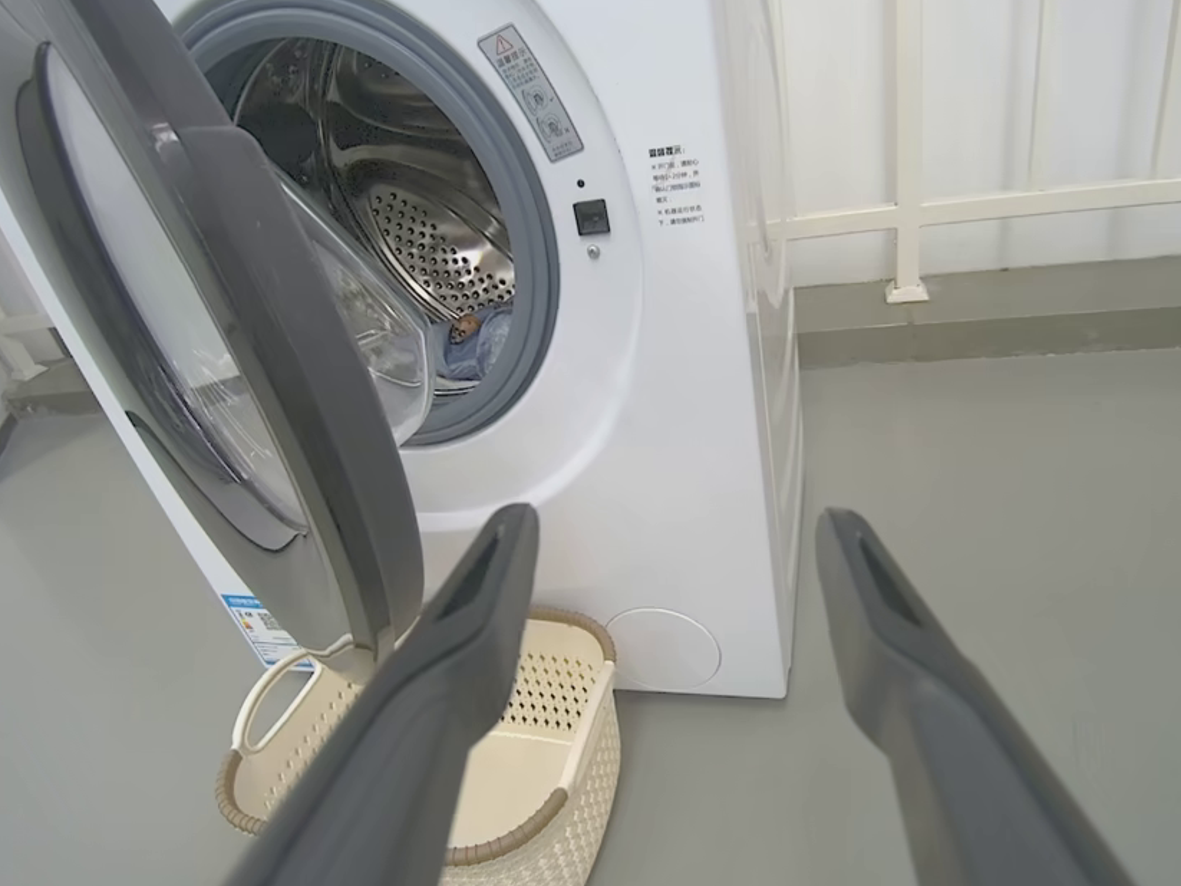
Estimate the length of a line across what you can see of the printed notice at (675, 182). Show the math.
Real size ≈ 4.4 cm
Opposite edges: (672, 145), (680, 224)
Size in the image = √((680 - 672)² + (224 - 145)²) = 79 px
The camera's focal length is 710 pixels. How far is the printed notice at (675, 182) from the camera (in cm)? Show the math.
Distance = focal length · real size / size in the image = 710 · 4.4 / 79 = 39.5 cm
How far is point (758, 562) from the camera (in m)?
0.54
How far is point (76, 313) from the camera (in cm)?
51.4
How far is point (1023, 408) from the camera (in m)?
1.00
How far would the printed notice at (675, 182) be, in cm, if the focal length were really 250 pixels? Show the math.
Distance = focal length · real size / size in the image = 250 · 4.4 / 79 = 13.9 cm
